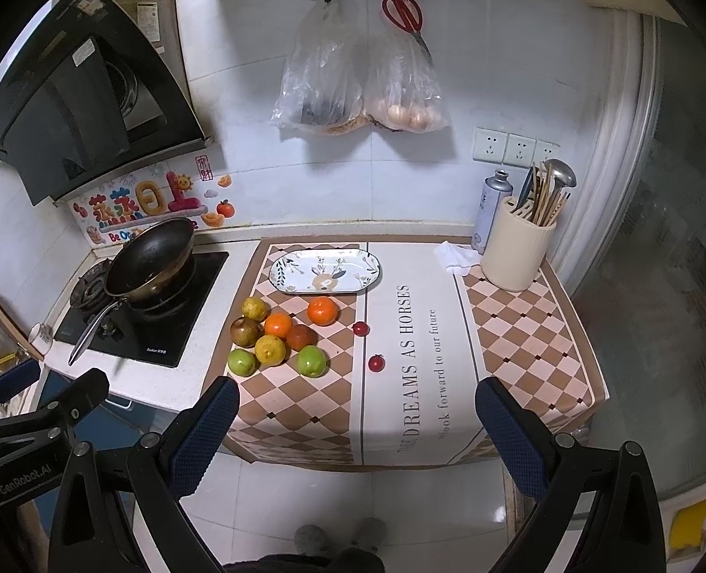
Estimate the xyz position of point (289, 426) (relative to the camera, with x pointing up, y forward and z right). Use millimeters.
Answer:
(-250, 462, -116)

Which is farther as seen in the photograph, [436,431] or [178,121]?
[178,121]

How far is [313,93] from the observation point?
18.26 inches

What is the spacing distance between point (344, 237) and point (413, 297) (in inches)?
11.74

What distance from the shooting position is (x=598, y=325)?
622mm

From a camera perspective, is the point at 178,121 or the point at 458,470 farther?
the point at 458,470

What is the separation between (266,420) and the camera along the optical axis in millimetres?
468

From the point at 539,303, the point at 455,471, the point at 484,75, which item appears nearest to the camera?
the point at 484,75

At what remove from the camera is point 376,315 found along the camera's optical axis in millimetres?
632

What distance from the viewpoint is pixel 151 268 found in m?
0.70

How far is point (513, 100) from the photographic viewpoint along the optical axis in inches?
20.30

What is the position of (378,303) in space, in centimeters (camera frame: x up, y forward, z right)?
(-3.8, 65.7, 5.8)

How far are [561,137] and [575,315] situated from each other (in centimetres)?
49.0

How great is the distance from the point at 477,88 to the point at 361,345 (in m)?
0.66

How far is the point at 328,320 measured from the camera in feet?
1.99

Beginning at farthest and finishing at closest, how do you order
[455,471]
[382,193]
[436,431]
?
[455,471]
[382,193]
[436,431]

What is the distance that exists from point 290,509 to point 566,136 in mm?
1639

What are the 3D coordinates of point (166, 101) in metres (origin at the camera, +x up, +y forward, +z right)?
(0.415, 0.435, -0.414)

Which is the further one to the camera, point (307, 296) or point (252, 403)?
point (307, 296)

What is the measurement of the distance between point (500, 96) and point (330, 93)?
0.41 m

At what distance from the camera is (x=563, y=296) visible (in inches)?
24.85

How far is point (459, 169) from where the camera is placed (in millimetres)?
682

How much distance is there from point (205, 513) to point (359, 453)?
100.9cm
